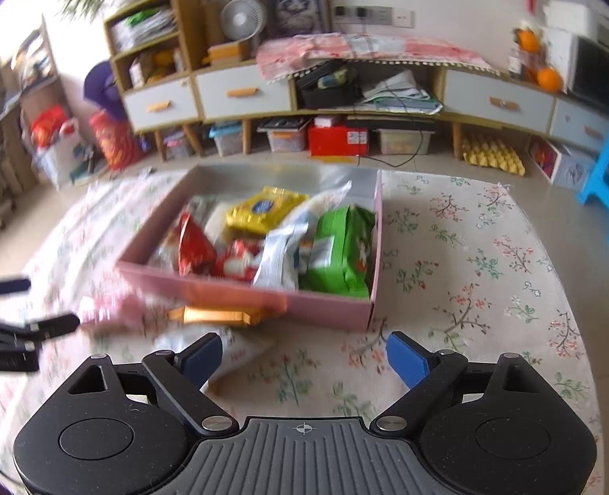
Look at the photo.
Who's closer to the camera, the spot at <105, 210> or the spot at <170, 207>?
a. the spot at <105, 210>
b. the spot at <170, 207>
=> b.
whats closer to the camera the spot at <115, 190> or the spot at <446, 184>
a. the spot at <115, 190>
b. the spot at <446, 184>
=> b.
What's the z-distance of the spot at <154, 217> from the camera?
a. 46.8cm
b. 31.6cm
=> b.
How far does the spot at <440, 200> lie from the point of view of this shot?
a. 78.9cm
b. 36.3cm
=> b.
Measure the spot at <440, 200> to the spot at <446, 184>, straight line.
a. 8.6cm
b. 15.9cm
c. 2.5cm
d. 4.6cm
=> d.
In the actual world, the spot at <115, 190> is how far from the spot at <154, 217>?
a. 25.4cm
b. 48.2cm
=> a.
